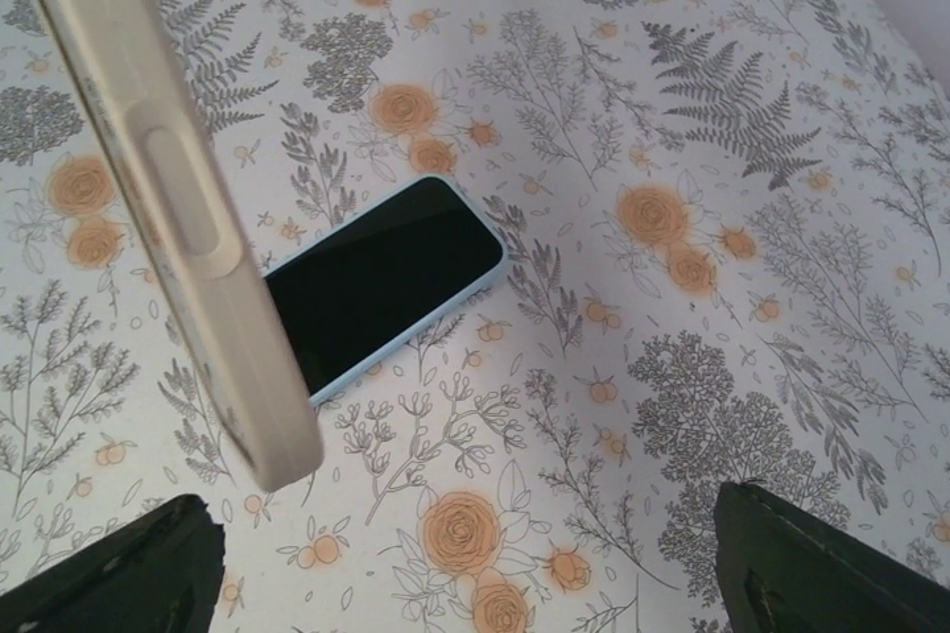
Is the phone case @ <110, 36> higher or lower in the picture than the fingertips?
higher

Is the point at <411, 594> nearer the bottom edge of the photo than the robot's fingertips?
yes

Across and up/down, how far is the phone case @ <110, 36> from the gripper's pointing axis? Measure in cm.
left 5.2 centimeters, up 7.4 centimeters

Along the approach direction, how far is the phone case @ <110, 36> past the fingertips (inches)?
around 0.6 inches

